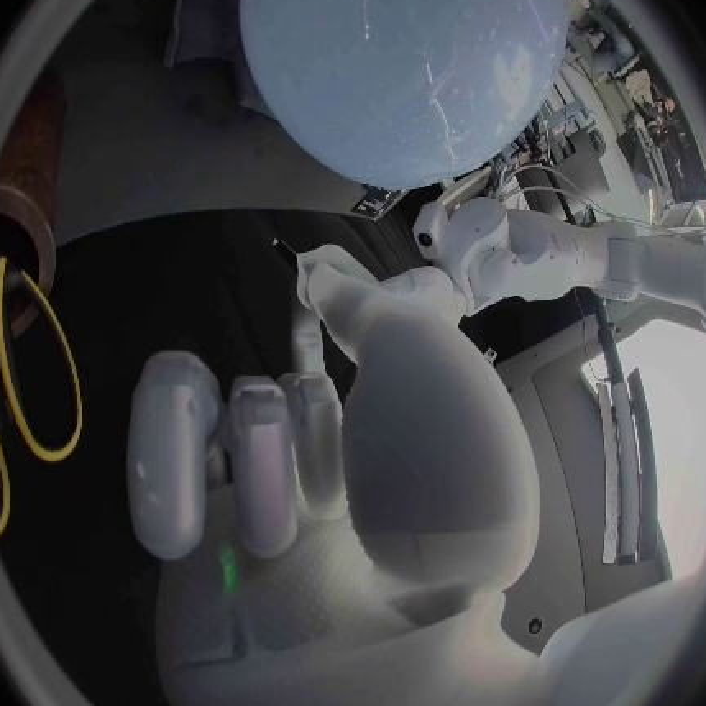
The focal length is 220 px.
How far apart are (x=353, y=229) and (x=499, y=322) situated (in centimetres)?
228.2

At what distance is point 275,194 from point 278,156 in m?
0.067

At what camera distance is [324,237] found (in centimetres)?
102.8

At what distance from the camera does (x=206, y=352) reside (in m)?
0.461

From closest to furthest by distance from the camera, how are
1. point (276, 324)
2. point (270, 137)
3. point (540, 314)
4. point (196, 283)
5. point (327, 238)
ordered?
1. point (270, 137)
2. point (196, 283)
3. point (276, 324)
4. point (327, 238)
5. point (540, 314)

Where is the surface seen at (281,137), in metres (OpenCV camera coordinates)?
(-0.084, -0.208, 0.209)

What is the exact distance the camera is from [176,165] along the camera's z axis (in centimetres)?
14.5

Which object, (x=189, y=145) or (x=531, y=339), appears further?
(x=531, y=339)

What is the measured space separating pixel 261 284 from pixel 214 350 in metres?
0.250

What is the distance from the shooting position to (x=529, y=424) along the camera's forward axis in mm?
1638

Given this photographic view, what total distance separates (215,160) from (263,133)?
0.058 meters

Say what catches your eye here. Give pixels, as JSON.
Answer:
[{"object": "pale blue balloon", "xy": [393, 61]}, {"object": "brown cup", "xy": [25, 151]}]

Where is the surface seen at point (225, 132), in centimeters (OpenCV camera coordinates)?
(-12.6, -17.9, 15.7)

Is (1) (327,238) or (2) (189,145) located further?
(1) (327,238)

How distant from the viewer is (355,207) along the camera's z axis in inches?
19.78

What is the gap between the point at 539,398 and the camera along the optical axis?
1.730m

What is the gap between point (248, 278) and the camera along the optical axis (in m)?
0.622

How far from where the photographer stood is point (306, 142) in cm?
10.0
